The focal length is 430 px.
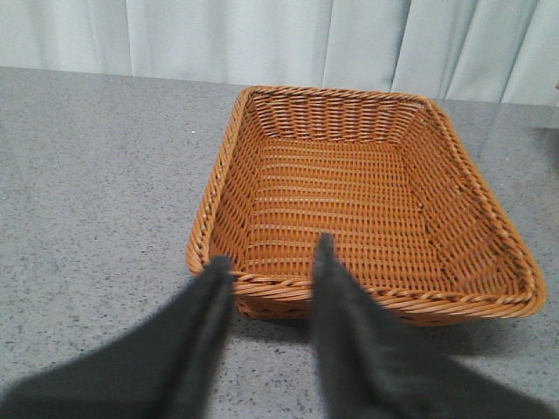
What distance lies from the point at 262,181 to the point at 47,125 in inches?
12.05

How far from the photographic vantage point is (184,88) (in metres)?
0.688

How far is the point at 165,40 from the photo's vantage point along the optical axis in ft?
2.204

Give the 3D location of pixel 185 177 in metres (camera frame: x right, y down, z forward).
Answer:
(-0.106, -0.014, 0.479)

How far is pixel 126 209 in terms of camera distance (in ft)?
1.401

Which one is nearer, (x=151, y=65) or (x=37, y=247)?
(x=37, y=247)

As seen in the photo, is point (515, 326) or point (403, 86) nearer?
point (515, 326)

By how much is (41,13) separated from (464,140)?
2.154 ft

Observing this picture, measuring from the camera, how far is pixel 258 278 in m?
0.271

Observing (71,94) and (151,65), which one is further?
(151,65)

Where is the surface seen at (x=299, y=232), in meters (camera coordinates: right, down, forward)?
(0.018, 0.040, 0.399)

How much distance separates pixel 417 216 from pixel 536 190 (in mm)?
181

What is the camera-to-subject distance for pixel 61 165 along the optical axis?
48.4 cm

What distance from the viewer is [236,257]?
351 millimetres

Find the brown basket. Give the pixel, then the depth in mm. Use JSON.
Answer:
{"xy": [367, 201], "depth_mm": 443}

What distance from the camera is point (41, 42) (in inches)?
27.03

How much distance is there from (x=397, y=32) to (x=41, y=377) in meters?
0.690

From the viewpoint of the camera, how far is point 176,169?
1.612ft
